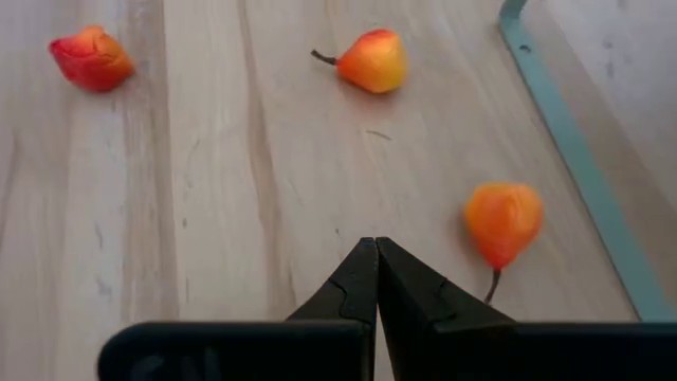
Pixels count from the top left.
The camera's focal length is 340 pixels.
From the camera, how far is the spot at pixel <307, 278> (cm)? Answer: 14.7 cm
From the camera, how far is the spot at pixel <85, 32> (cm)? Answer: 16.1 cm
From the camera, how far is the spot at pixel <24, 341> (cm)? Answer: 13.3 cm
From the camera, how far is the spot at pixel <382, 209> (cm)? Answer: 16.1 cm
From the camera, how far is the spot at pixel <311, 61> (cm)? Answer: 19.1 cm
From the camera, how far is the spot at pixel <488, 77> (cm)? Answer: 19.4 cm
